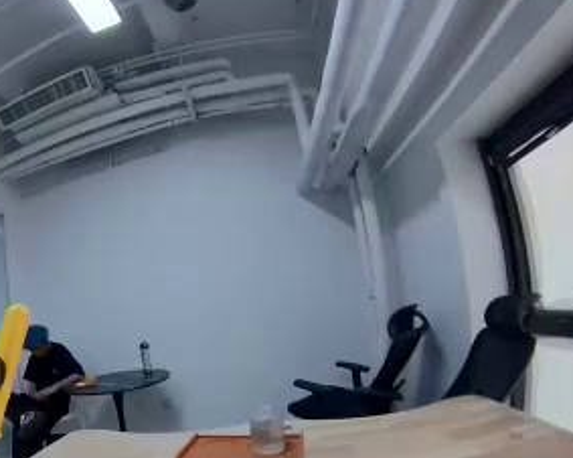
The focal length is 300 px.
Q: Now find how far the spot at (272,130) is from the spot at (88,329). Answer in m. Tell me briefly.
A: The distance is about 2.3 m.
Q: Now find how far the spot at (63,288) is from the spot at (233,175). Answer in m. Tell me briefly.
A: The distance is about 1.8 m.
Q: Now find how far the spot at (422,331) is from the spot at (77,400). Answer in m. Tell me briefly.
A: The distance is about 2.7 m.
Q: Tell me the distance from the camera to the spot at (272,130). Answer in m. Tell me briefly.
A: Estimated at 2.8 m.
Q: The spot at (246,207) — depth, in m? Tell me briefly.
A: About 2.5 m.
Q: Is distance camera to the spot at (422,331) smaller than 0.72 m?
A: No
Q: How far is the spot at (88,329) from me, looking through this camera, in m? Tell me briefly.
A: About 2.1 m from the camera.
Q: What's the camera's distance to the spot at (77,400), in m? Tell me briefly.
A: About 2.0 m.
